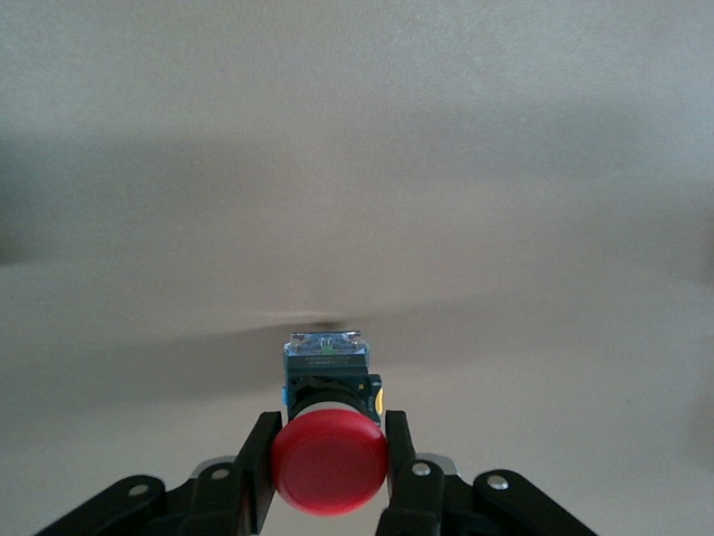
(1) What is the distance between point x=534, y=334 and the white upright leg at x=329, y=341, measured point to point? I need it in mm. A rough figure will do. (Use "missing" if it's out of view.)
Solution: missing
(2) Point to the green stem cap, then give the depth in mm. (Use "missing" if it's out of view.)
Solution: missing
(3) camera to the red cap distance pls
I need it in mm. A rough figure will do. (Use "missing" if it's out of view.)
Solution: 134 mm
